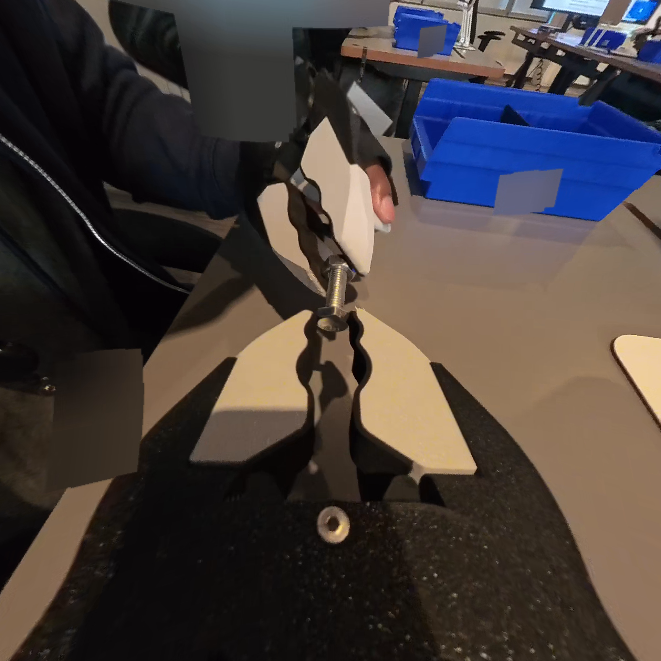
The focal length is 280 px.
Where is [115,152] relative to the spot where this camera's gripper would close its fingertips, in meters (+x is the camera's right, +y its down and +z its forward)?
(-0.211, -0.166, 0.127)

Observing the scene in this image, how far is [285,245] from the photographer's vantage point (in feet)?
0.555

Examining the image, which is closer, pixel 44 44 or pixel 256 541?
pixel 256 541

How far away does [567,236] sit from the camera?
37.9 centimetres

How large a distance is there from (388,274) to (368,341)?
209mm

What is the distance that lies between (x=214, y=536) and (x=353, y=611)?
2.5 cm

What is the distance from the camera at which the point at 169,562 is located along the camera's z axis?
0.045 metres

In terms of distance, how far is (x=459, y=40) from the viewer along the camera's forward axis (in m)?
1.629

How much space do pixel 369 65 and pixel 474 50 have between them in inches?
27.15

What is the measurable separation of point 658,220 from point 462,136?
0.368 m

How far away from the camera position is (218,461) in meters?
0.063

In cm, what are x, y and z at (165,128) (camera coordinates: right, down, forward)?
(-15.8, -19.3, 26.6)

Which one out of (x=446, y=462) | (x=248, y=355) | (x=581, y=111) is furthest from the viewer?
(x=581, y=111)

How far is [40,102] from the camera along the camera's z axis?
0.652 ft

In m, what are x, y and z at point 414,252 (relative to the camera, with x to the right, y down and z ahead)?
(0.099, -0.092, 0.327)

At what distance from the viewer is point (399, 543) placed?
48 millimetres

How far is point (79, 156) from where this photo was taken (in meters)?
0.249

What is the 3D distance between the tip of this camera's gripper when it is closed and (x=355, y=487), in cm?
10.9

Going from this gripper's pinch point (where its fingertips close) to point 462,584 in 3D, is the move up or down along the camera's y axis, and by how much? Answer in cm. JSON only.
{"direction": "down", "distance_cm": 4.8}

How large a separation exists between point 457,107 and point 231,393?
1.997 feet

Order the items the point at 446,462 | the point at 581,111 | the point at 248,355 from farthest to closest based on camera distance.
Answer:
the point at 581,111
the point at 248,355
the point at 446,462

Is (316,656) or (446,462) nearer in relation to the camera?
(316,656)

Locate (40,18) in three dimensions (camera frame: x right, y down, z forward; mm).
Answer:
(-191, -205, 182)

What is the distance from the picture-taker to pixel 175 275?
317mm

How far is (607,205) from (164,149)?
0.563 metres

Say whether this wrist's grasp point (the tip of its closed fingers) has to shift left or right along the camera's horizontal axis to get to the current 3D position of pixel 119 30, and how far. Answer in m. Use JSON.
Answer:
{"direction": "left", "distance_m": 0.095}

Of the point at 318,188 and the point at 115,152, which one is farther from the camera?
the point at 115,152
